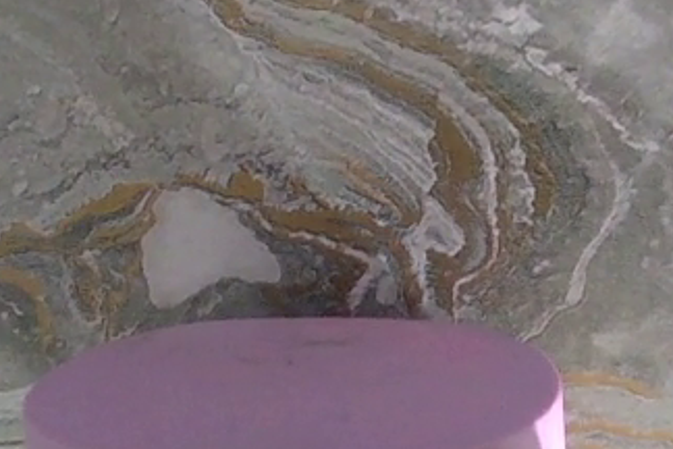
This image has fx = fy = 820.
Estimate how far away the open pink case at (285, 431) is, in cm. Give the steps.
Real size ~ 5.4 cm
Edges: (25, 431), (563, 431)
Apparent size = 563 - 25 = 538 px
Distance = focal length * real size / apparent size = 820 * 5.4 / 538 = 8.2 cm
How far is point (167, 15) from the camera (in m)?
0.118
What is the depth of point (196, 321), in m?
0.128
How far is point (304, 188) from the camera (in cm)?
12.1
